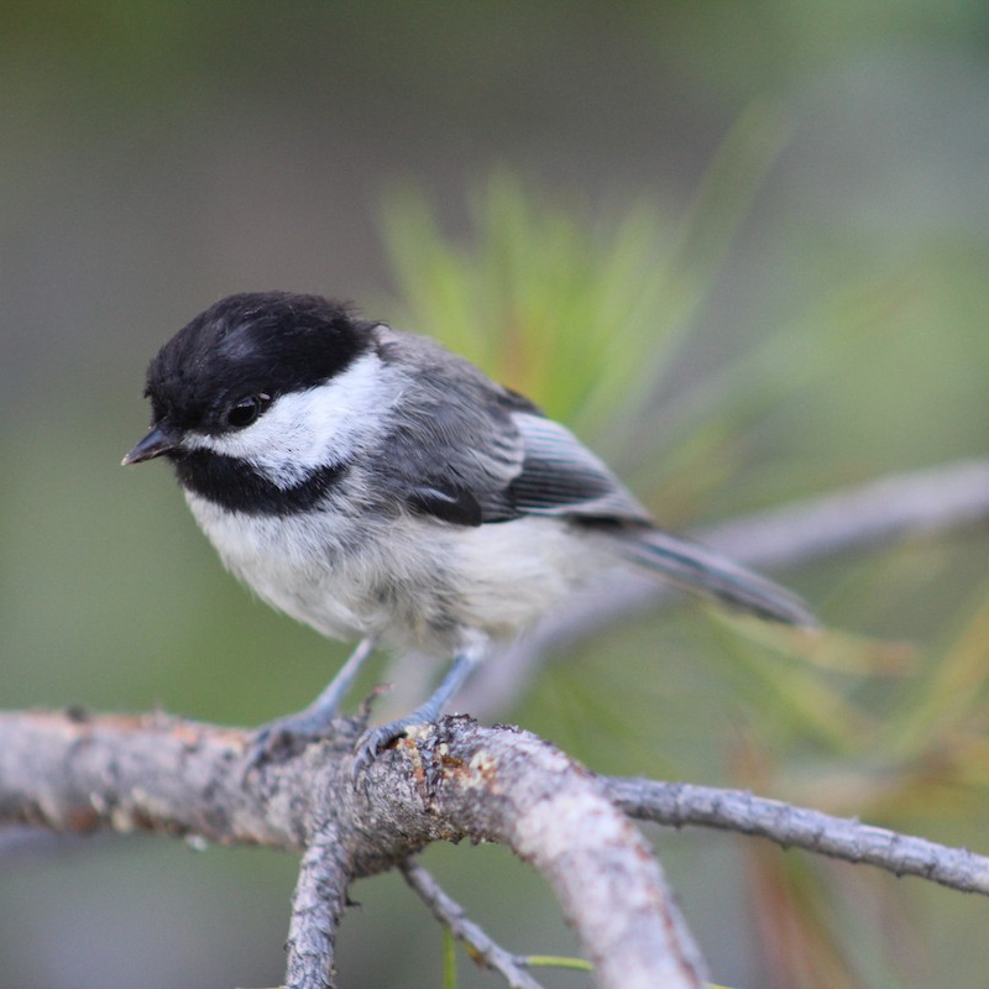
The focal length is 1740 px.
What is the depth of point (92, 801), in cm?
25.0
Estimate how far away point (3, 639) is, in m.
0.343
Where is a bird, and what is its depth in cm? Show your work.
Pixel: (396, 495)
Edges: (146, 387), (811, 624)
Size in the image = sqrt((811 - 146)^2 + (624 - 387)^2) = 706 px
Physical size: about 11.0 cm
Distance = focal length * physical size / size in the image = 1740 * 11.0 / 706 = 27.1 cm
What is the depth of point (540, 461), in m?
0.297
